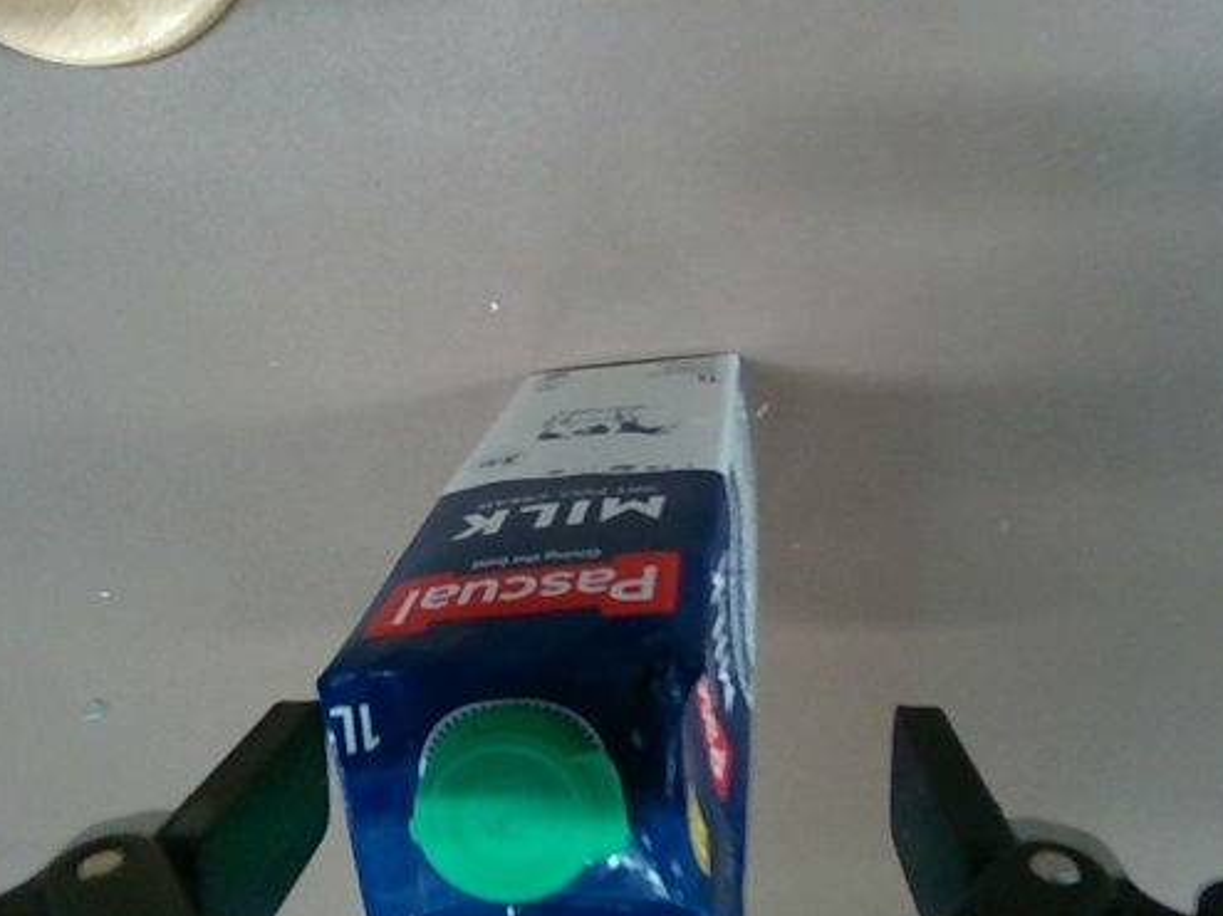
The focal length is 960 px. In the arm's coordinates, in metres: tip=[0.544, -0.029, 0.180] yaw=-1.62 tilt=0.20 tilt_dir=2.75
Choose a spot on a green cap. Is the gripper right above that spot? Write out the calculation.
Green cap: at (521, 808)
Where the gripper would land: (608, 762)
Offset right in the picture ≈ -0.012 m
Offset up in the picture ≈ -0.001 m
Picture right, in the arm's axes = (cos(yaw), sin(yaw)) = (cos(-1.62), sin(-1.62)) = (-0.049, -0.999)
Picture up, in the arm's axes = (-sin(yaw), cos(yaw)) = (0.999, -0.049)
Move = offset right × picture right + offset up × picture up = -0.012 × (-0.049, -0.999) + (-0.001) × (0.999, -0.049) = (0.000, 0.012) m
New position = tip + move = (0.544, -0.029) + (0.000, 0.012) = (0.544, -0.017) m
Distance to move = √(0.000² + 0.012²) = 0.012 m
Lined up (within 0.02 m)? 0.012 < 0.02, so yes
